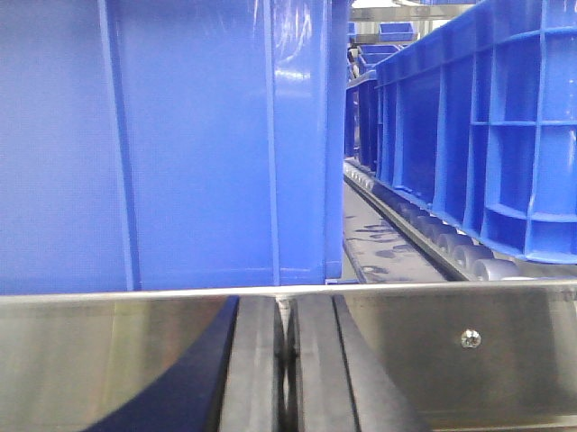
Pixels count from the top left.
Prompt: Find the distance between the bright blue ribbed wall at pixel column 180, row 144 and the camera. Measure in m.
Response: 0.220 m from the camera.

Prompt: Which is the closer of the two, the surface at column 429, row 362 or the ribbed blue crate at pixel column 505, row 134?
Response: The surface at column 429, row 362 is the nearer one.

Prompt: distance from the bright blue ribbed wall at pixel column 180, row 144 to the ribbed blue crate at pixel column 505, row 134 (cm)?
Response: Roughly 19.5 cm in a straight line.

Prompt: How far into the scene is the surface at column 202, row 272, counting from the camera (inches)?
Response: Somewhere near 9.2 in.

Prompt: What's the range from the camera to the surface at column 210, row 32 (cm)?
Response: Somewhere near 20.9 cm.

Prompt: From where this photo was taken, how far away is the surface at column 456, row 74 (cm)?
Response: It's roughly 34.7 cm from the lens.

